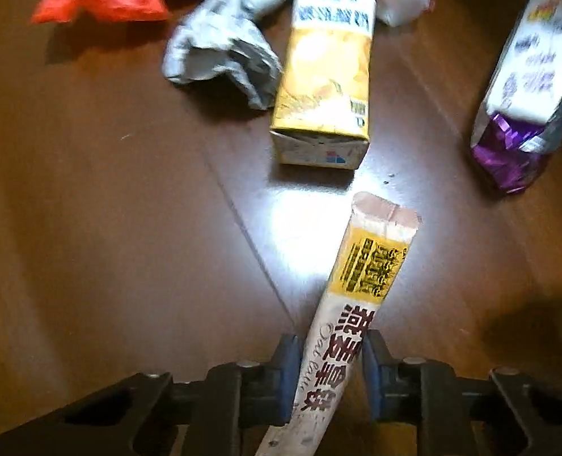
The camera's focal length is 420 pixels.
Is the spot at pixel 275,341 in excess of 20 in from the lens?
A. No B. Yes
A. No
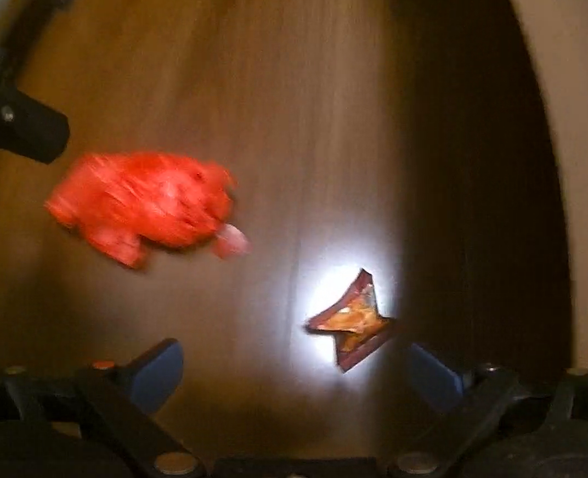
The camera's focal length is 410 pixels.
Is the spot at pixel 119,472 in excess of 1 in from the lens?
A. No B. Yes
B. Yes
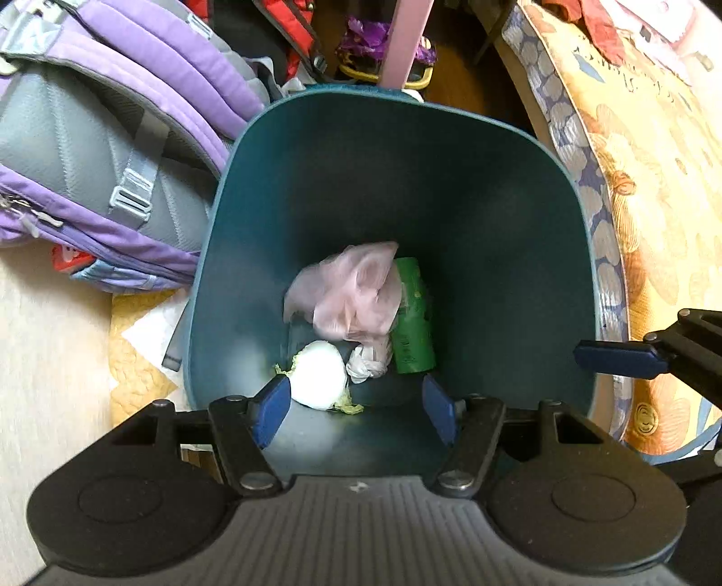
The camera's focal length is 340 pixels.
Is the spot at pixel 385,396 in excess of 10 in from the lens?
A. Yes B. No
A. Yes
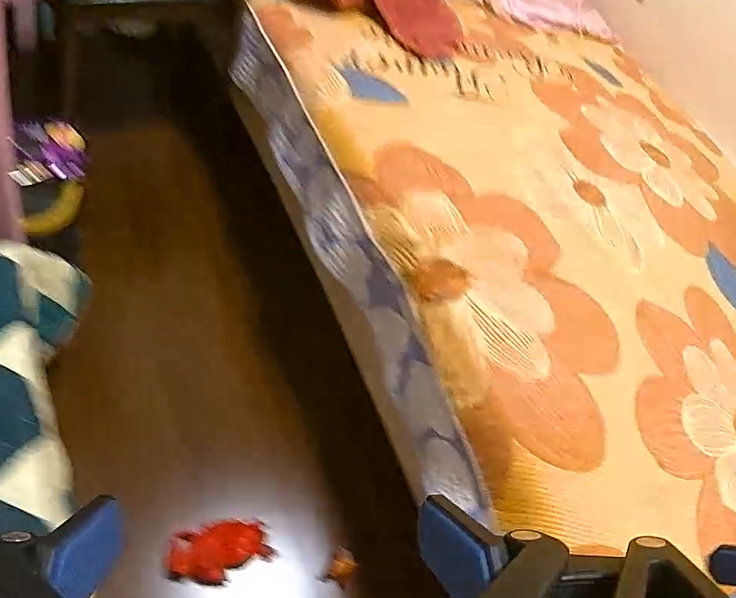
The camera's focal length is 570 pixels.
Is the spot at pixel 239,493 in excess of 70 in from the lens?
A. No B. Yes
A. No
